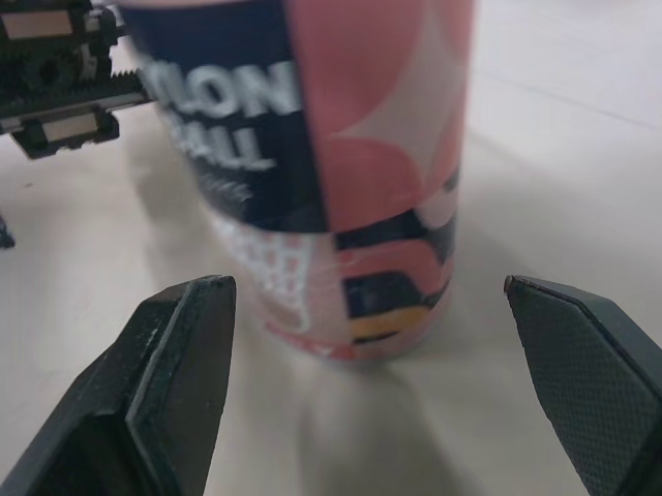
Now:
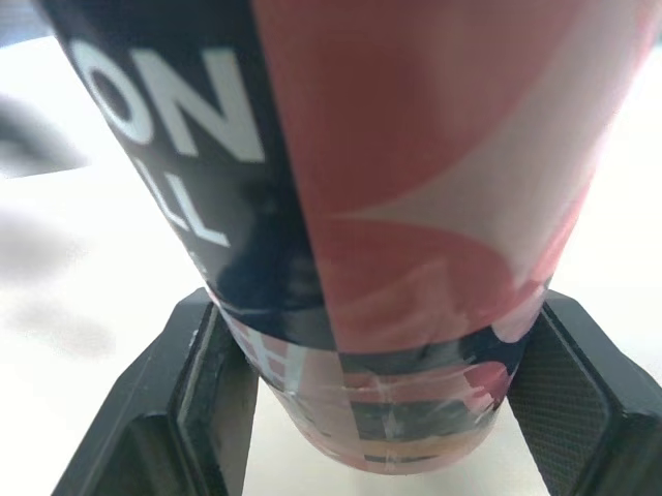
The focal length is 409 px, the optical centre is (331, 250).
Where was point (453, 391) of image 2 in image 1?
moved
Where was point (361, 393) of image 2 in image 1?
moved
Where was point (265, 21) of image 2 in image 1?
moved
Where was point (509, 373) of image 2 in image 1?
on the gripper
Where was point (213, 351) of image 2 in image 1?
on the gripper
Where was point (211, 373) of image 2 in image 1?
on the gripper
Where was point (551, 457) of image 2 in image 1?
on the gripper
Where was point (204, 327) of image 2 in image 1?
on the gripper
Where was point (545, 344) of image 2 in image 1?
on the gripper
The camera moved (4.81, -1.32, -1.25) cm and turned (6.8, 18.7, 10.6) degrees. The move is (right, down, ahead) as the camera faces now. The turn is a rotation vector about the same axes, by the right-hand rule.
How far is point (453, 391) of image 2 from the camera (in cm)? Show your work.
Match in image 1: it moved, so can't triangulate
Depth by eye ≈ 6.1 cm
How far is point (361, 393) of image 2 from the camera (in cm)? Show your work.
Match in image 1: it moved, so can't triangulate
Depth by eye ≈ 5.9 cm
